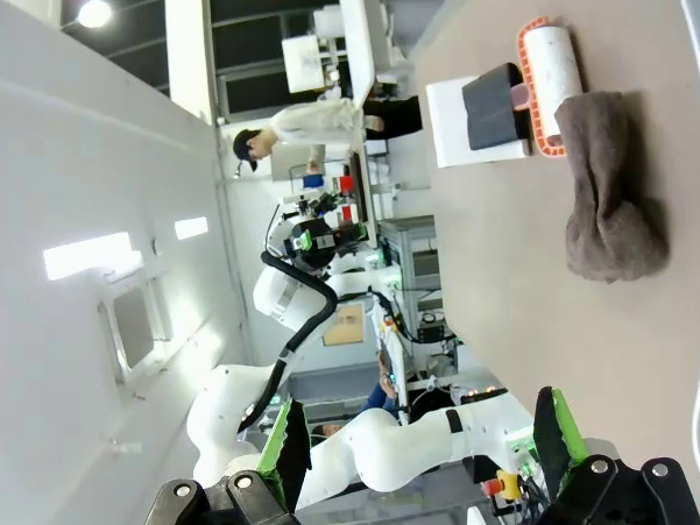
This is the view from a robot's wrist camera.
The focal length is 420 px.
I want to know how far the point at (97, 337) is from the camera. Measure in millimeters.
2275 mm
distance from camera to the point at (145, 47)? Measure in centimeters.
463.6 cm
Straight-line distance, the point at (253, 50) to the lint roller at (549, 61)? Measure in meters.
5.746 m
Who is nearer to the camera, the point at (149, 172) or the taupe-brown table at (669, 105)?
The taupe-brown table at (669, 105)
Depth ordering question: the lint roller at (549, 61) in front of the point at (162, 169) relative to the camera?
Yes
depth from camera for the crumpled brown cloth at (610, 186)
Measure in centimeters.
26.3 cm
